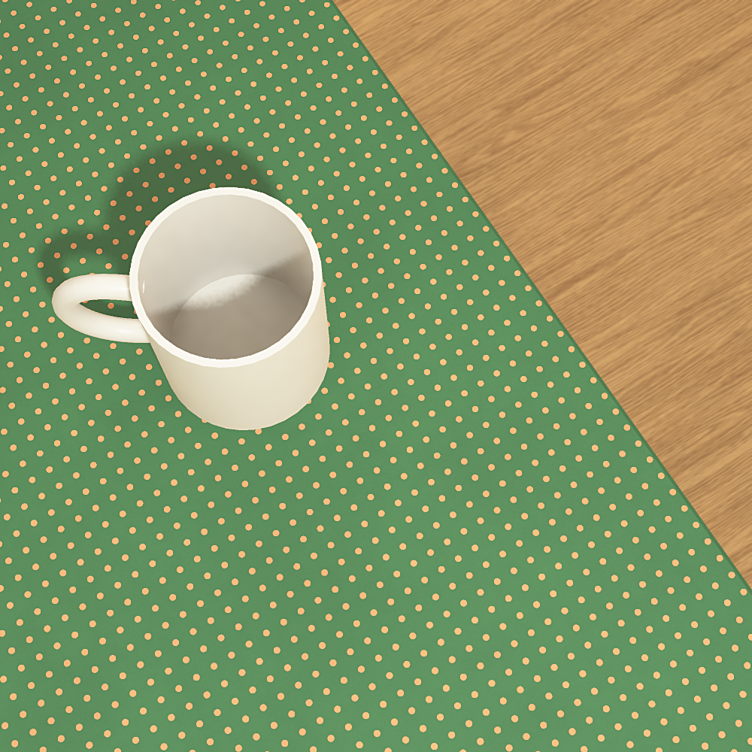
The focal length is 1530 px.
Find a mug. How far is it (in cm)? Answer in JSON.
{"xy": [220, 306], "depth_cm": 65.7}
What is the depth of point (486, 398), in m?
0.65
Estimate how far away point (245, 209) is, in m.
0.59
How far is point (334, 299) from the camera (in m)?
0.66
